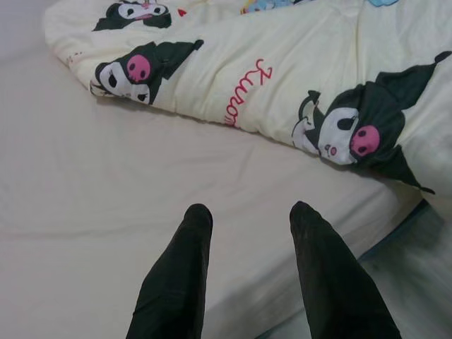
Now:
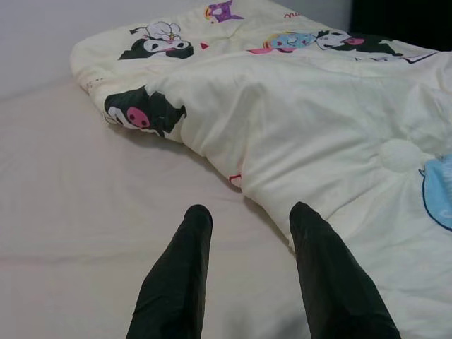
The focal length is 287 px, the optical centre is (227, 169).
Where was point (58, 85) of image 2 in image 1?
[33, 54]
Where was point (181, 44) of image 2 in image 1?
[158, 9]
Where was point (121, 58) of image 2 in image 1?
[96, 28]
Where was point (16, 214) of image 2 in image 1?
[24, 195]
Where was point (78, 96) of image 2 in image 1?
[58, 69]
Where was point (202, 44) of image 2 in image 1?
[179, 11]
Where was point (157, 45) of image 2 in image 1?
[132, 10]
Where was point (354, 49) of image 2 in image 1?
hidden
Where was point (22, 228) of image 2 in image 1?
[33, 208]
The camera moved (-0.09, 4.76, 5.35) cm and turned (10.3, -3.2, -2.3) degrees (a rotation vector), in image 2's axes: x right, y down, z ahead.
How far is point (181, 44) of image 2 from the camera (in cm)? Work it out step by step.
Same point in image 1: (158, 9)
Lens distortion: small
Corrected for the turn = (158, 9) rotated by (-10.3, 3.2, 2.3) degrees = (184, 70)
Disparity in y = 70 - 44 = 26 px
Pixels from centre = 70 - 169 = -99 px
Depth = (focal length * move down - pixels from centre * move ahead) / disparity = (287 * 4.76 - (-99) * 5.35) / 26 = (1366.12 - (-529.65)) / 26 = 1895.77 / 26 = 72.9 cm
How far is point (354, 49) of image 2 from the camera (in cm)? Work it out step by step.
Same point in image 1: hidden, so can't triangulate
Depth by eye ~ 57.5 cm
